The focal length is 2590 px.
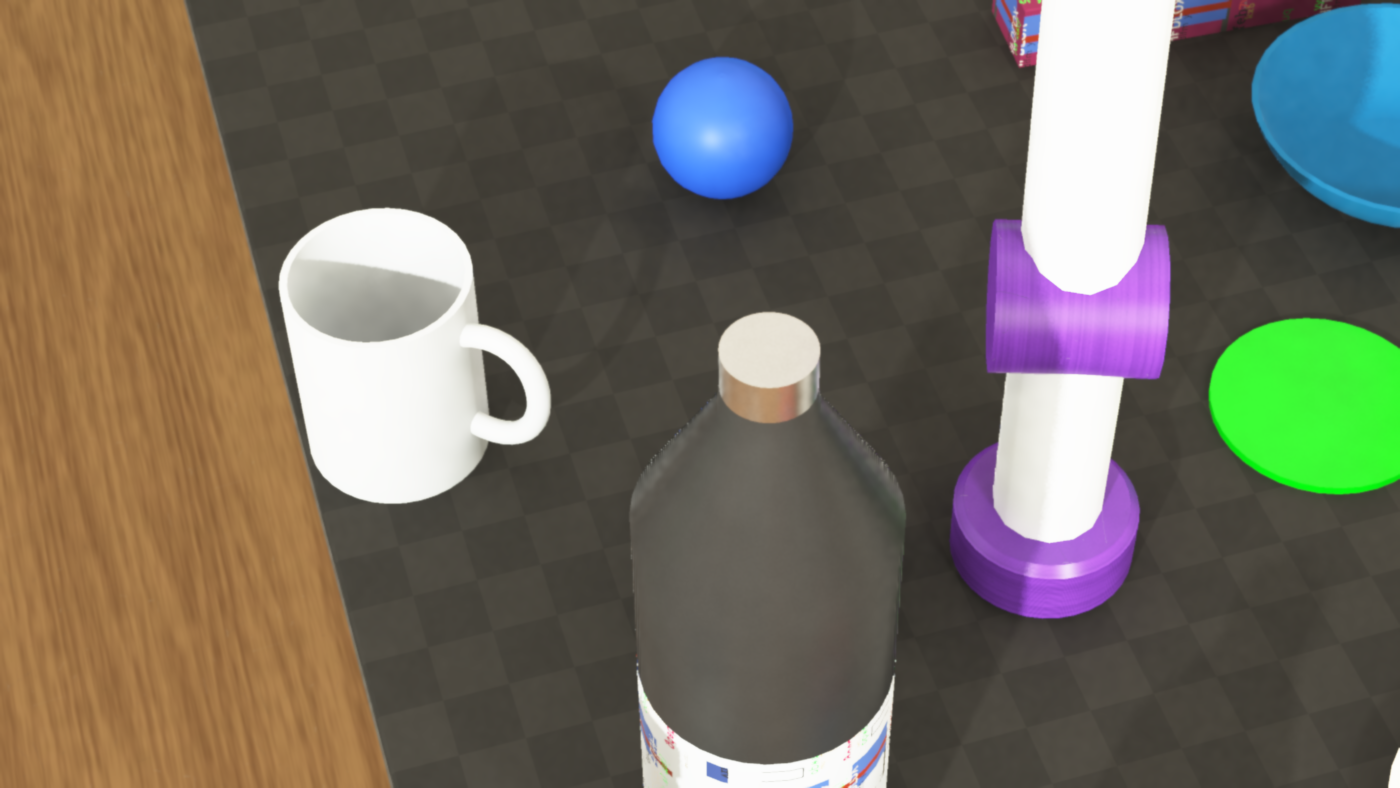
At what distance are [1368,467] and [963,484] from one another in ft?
0.609

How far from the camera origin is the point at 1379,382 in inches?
45.65

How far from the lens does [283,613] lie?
2221 millimetres

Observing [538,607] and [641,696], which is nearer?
[641,696]

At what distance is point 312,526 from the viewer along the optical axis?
228.3 centimetres

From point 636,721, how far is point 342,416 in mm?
179

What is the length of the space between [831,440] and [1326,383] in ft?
1.460

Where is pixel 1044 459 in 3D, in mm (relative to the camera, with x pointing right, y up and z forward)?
(136, -26, 1026)

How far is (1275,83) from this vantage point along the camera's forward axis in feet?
4.117

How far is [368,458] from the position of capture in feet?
3.625

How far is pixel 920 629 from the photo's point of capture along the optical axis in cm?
107.9

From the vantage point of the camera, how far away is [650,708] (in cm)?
87.1

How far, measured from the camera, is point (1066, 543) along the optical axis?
3.489ft

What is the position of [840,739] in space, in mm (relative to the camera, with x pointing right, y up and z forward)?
(46, -114, 855)

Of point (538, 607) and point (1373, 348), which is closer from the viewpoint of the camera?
point (538, 607)

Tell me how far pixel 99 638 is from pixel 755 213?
1145mm

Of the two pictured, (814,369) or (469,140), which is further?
(469,140)

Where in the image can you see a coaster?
(1311,405)

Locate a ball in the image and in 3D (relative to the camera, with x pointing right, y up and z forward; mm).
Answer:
(722, 128), at (10, 123, 1198)
